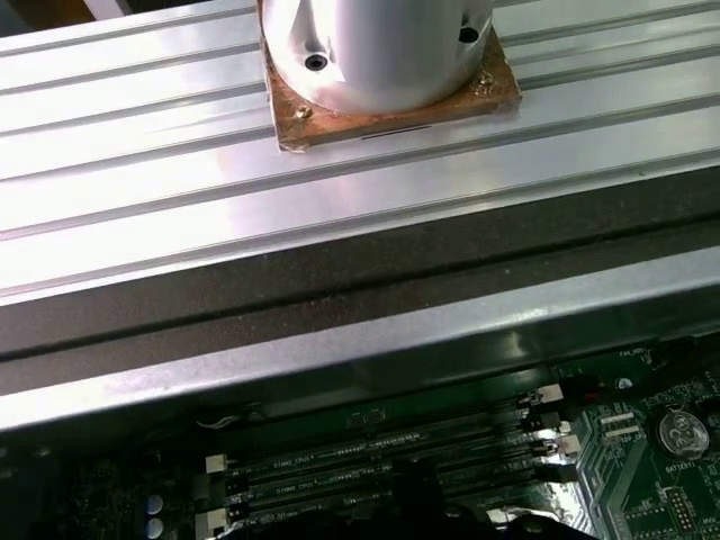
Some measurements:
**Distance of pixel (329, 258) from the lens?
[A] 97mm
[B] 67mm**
[B] 67mm

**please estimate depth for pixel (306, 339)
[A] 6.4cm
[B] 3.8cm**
[A] 6.4cm

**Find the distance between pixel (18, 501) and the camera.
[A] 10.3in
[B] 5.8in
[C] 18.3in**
[B] 5.8in

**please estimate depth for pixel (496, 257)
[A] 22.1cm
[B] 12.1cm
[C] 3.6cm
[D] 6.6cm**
[D] 6.6cm

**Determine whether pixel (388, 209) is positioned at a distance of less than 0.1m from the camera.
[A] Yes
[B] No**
[B] No

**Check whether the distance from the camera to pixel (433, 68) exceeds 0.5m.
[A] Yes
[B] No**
[B] No

